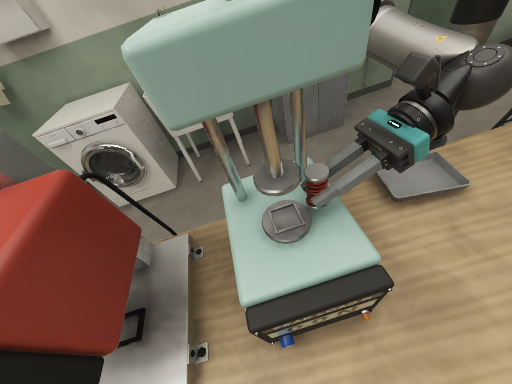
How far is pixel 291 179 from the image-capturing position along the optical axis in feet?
0.767

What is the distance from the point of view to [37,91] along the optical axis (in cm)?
164.7

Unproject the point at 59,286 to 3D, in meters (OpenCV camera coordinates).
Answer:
(-0.199, 0.096, 0.203)

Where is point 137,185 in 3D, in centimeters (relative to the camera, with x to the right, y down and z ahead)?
(-109.7, -6.0, 185.1)

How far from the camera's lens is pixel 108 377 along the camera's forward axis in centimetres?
34.4

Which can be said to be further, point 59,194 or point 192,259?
point 192,259

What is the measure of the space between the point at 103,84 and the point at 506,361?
2.478m

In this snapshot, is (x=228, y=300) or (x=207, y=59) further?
(x=228, y=300)

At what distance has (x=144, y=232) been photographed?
1704mm

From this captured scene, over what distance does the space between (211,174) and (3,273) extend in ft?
6.160

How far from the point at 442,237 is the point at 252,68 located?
1.599 ft

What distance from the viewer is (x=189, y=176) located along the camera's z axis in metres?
2.074

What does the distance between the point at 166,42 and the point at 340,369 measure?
1.463 feet

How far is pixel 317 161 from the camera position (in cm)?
179.1

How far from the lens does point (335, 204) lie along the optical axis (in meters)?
0.326

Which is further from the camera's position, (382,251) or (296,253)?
(382,251)

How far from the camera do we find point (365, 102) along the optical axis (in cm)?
222.9

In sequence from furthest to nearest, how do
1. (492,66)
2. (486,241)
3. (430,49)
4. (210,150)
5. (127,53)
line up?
(210,150), (486,241), (430,49), (492,66), (127,53)

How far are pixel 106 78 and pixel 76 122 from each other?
0.573 m

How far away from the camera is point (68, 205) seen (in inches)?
9.47

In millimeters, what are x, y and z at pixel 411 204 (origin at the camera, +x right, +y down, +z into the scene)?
(355, 29, 456)

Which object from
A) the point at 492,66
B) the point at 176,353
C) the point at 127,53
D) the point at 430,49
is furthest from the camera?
the point at 176,353

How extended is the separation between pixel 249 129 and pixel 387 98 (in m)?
1.546
